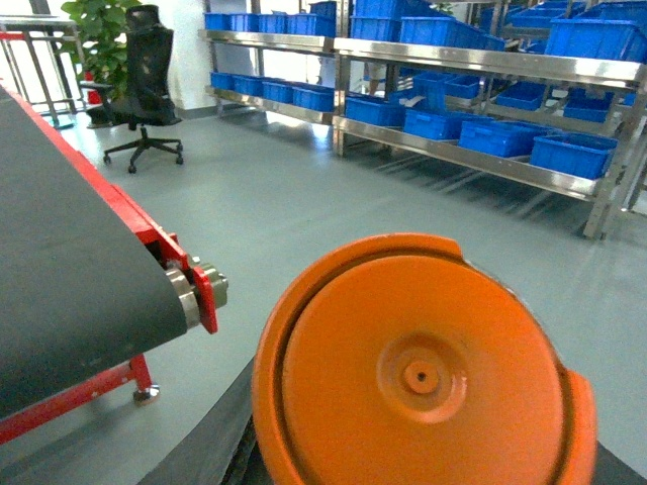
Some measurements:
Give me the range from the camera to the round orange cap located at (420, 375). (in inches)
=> 2.8
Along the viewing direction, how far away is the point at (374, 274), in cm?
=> 6.9
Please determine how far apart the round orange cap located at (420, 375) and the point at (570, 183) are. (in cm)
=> 244.4
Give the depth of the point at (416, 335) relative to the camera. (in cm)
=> 7.1
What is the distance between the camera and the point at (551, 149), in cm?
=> 217.3
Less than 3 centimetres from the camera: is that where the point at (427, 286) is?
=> Nope.
